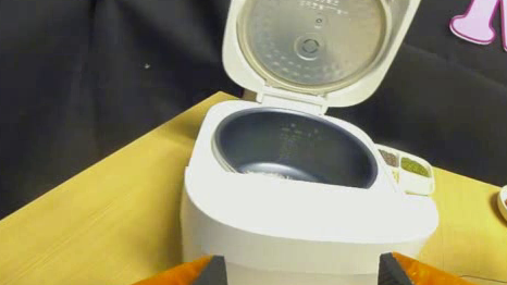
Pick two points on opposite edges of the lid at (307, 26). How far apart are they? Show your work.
True span: about 24.3 cm
Opposite edges: (229, 8), (397, 48)
Span in the image = sqrt((397 - 229)^2 + (48 - 8)^2) = 173 px
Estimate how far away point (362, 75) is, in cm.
51.3
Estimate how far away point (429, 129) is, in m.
0.83
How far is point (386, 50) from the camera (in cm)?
48.5
